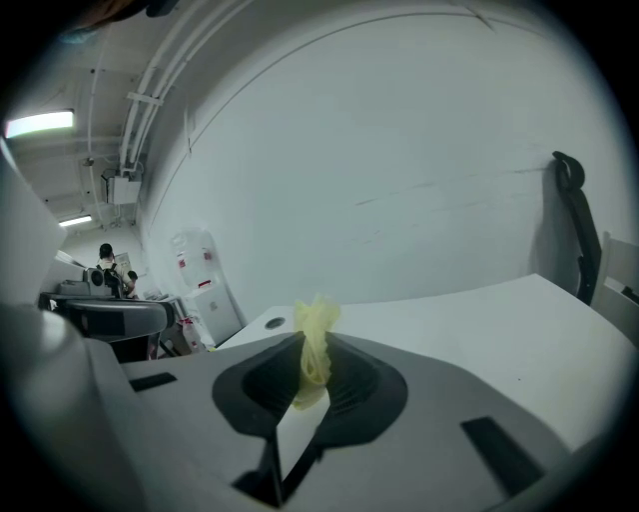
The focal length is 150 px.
- straight-line distance point (451, 283) to point (413, 344) (inches): 18.6
- point (451, 283) distance to camera (inches): 19.7
- point (413, 344) depth (inches): 8.7
- measured depth of point (340, 327) (inches): 13.4
- point (289, 211) or point (430, 294) farther away: point (289, 211)
- point (219, 137)–point (340, 327) distance (inches): 53.6
- distance from camera to point (219, 137) (inches): 31.6
- point (454, 307) depth value (inches): 10.1
